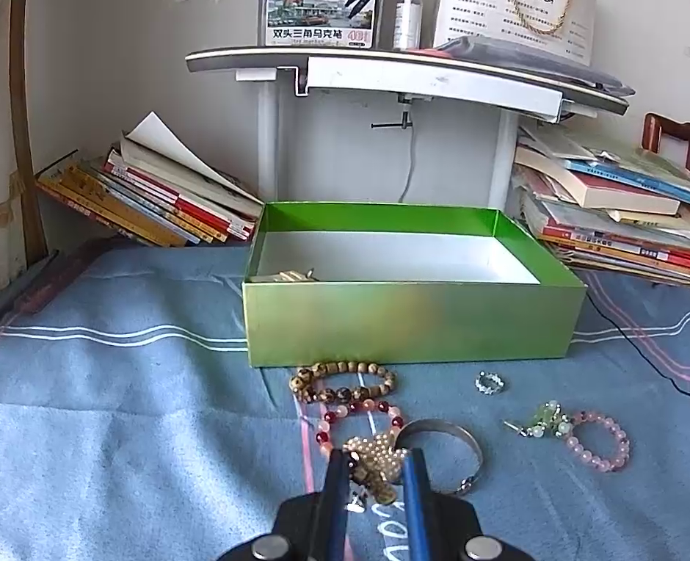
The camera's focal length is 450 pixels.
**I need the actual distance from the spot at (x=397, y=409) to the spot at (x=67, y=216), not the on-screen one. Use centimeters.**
51.8 centimetres

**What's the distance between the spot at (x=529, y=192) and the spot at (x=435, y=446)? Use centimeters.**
42.1 centimetres

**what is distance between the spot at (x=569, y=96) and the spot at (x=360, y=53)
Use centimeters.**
22.0 centimetres

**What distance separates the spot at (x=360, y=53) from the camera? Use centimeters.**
37.2 centimetres

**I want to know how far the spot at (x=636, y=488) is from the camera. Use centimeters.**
23.1 centimetres

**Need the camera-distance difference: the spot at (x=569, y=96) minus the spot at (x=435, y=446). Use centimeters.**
13.1 centimetres

